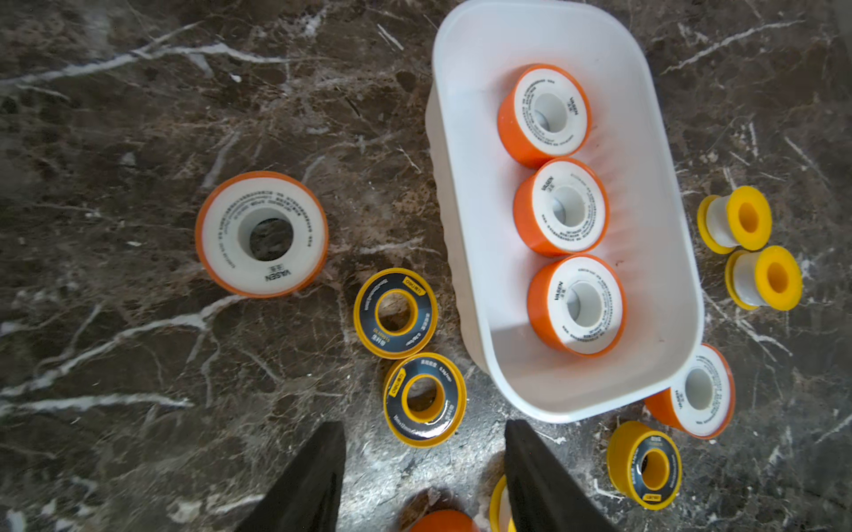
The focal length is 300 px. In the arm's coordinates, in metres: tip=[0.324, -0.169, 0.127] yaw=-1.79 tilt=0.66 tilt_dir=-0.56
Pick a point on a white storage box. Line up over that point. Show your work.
White storage box: pixel (465, 220)
Spot straight below the gripper: (380, 368)
Offset right in the picture ≈ 0.037 m
Offset up in the picture ≈ 0.083 m
Picture right, in the arm's axes = (cos(yaw), sin(yaw)) = (cos(-1.79), sin(-1.79)) = (-0.217, -0.976)
Picture up, in the arm's axes = (-sin(yaw), cos(yaw)) = (0.976, -0.217)
Move = offset right × picture right + offset up × picture up = 0.037 × (-0.217, -0.976) + 0.083 × (0.976, -0.217) = (0.073, -0.054) m
Goal = tip + move = (0.324, -0.169) + (0.073, -0.054) = (0.397, -0.223) m
Distance to move = √(0.073² + (-0.054)²) = 0.091 m
Already lined up (within 0.02 m)? 0.091 ≥ 0.02, so no
